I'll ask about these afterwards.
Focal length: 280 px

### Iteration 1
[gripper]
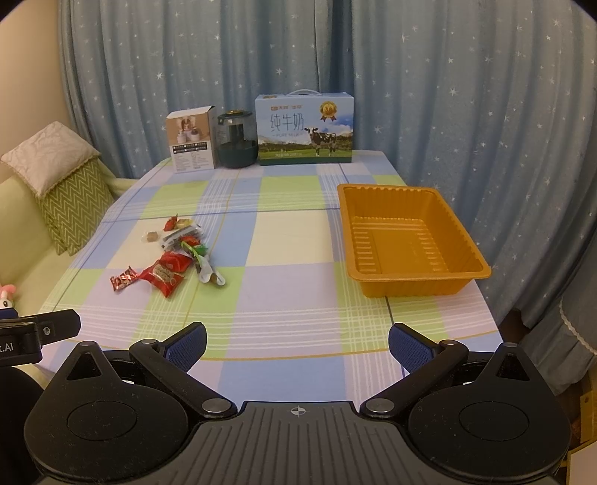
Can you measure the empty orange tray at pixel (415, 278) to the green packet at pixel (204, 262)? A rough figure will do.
Roughly 0.31 metres in a straight line.

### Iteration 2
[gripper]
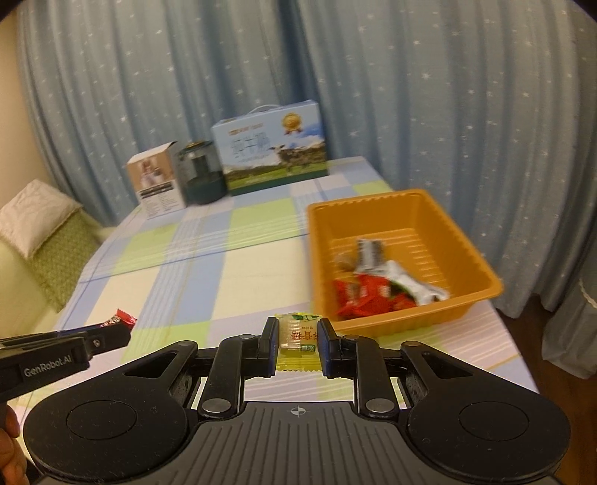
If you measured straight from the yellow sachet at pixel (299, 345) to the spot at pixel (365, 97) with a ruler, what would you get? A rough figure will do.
It comes to 0.86 metres.
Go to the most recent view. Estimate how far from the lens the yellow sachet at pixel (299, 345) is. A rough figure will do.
Its depth is about 0.13 metres.
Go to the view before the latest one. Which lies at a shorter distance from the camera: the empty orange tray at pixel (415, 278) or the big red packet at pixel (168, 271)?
The empty orange tray is closest.
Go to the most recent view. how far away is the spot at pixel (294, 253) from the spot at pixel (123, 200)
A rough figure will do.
Somewhere around 1.22 metres.
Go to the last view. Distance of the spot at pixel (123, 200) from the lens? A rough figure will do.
The depth is 1.25 metres.
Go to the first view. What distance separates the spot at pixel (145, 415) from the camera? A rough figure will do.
It's 0.05 metres away.
